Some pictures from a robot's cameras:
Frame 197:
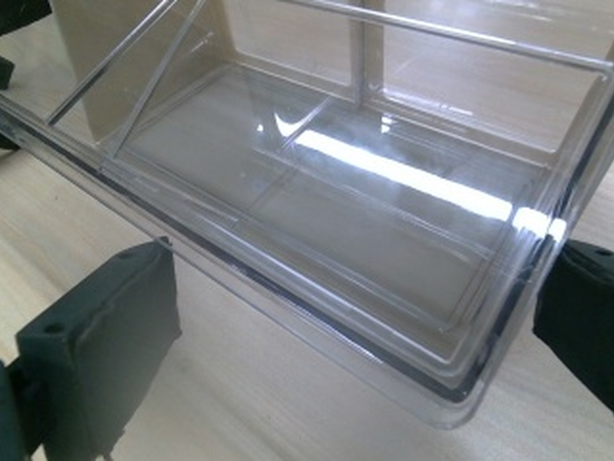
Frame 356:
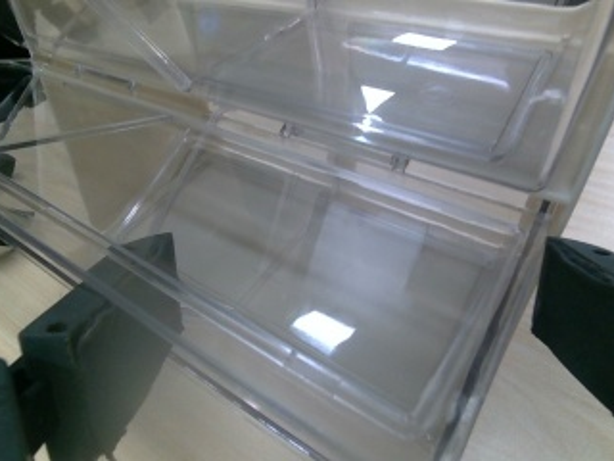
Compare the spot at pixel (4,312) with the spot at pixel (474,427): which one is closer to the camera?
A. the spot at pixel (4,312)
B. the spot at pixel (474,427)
B. the spot at pixel (474,427)
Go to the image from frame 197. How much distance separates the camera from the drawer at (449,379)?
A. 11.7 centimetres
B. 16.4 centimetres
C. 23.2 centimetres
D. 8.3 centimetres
D. 8.3 centimetres
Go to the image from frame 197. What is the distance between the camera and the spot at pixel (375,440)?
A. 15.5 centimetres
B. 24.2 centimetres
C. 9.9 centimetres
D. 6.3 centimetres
A. 15.5 centimetres
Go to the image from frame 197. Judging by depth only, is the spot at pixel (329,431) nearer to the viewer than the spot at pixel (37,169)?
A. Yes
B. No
A. Yes
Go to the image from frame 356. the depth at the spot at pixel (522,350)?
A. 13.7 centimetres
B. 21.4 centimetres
B. 21.4 centimetres
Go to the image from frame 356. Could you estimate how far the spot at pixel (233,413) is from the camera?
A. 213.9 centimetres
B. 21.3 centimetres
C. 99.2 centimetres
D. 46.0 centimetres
B. 21.3 centimetres
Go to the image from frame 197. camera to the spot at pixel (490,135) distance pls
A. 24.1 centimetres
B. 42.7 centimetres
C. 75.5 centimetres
A. 24.1 centimetres
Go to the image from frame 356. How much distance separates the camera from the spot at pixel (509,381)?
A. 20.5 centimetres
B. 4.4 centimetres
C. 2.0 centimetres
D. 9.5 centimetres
A. 20.5 centimetres
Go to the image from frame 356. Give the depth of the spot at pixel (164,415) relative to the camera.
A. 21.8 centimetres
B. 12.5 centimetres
A. 21.8 centimetres
